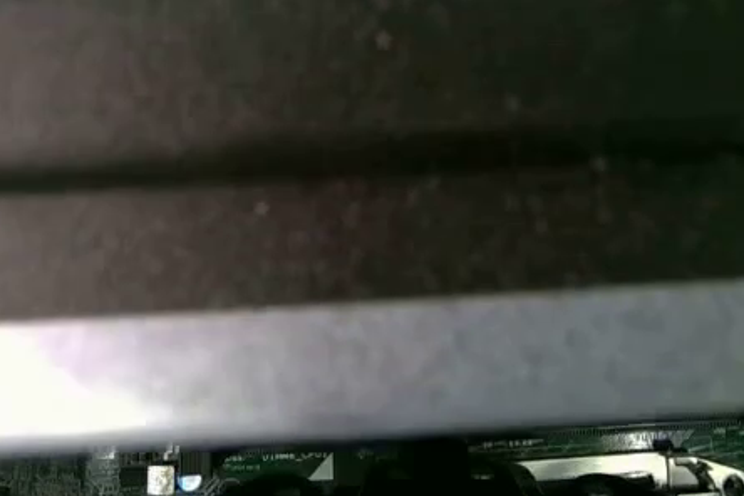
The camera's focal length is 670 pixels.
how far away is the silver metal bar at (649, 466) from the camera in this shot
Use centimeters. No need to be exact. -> 17 centimetres.
